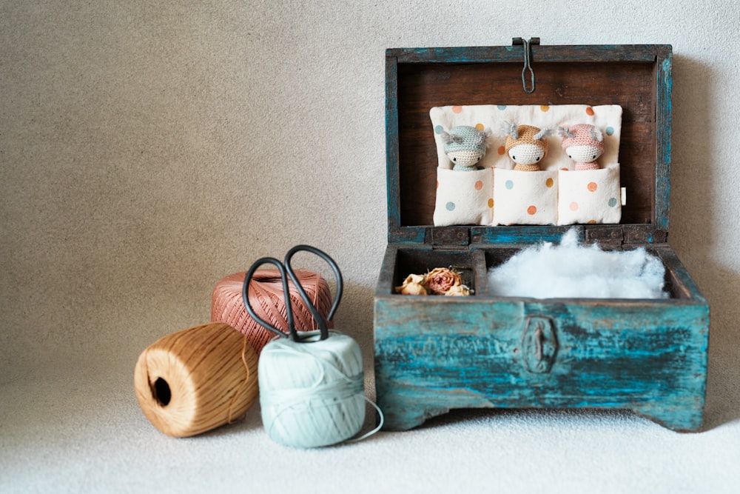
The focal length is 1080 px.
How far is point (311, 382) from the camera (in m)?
0.622
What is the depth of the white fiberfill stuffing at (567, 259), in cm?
68.3
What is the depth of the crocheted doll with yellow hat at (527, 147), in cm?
73.2
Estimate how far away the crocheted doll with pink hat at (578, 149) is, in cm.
72.7
